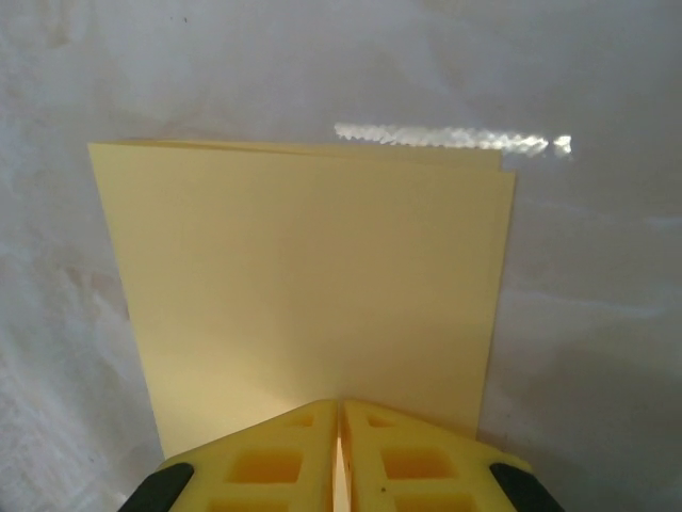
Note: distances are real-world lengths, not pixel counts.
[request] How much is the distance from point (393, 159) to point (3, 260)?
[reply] 18.6 centimetres
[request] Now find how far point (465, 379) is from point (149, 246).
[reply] 8.2 centimetres
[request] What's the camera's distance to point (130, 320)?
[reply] 13.0 centimetres
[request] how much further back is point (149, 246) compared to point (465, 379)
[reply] 3.6 centimetres
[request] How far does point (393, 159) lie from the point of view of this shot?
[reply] 6.6 centimetres
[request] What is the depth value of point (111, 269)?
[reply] 12.7 centimetres
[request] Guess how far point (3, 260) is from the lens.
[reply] 17.4 centimetres
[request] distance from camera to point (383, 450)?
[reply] 6.7 centimetres
